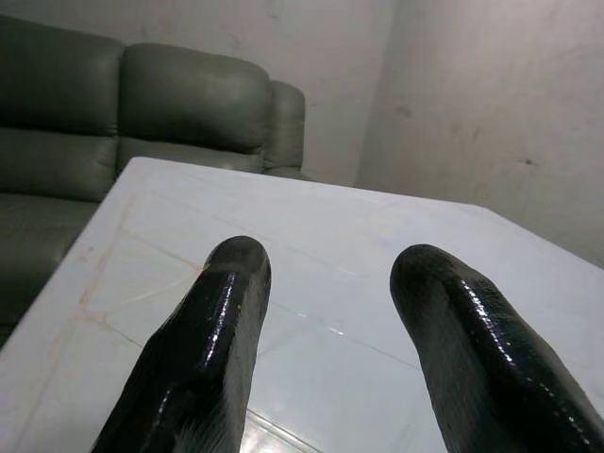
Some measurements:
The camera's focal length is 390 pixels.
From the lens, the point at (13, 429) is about 0.193 m away.
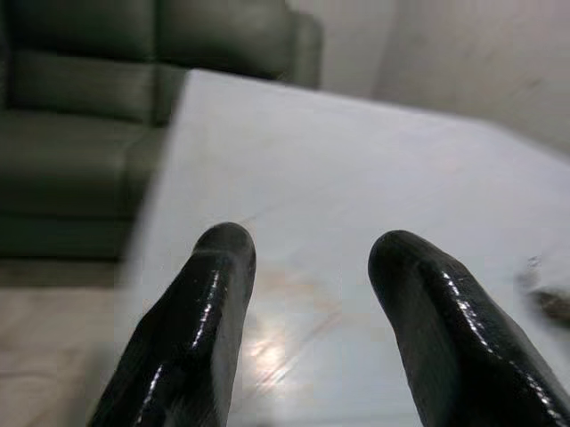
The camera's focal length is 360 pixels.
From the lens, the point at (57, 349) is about 0.895 m away.
